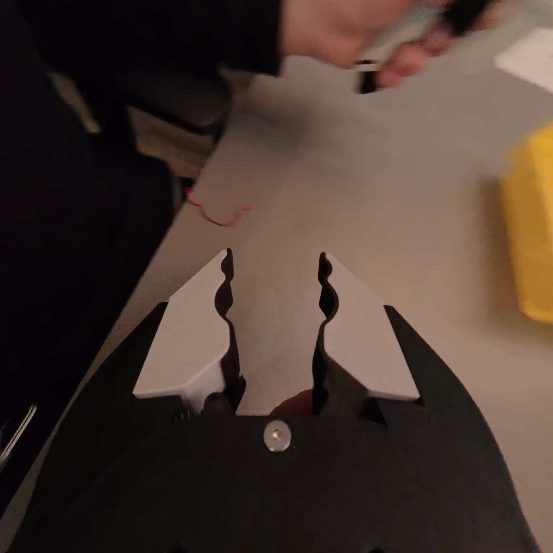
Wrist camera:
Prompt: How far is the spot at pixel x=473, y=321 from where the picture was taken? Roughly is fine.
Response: 24 cm from the camera.

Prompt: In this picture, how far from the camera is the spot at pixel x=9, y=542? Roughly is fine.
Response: 15 cm.

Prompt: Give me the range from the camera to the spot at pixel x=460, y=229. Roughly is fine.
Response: Roughly 27 cm.

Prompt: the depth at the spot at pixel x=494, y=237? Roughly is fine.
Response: It's about 28 cm away.

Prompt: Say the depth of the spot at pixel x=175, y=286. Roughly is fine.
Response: 20 cm from the camera.

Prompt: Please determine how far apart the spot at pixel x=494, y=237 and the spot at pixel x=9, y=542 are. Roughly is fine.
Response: Somewhere around 50 cm.

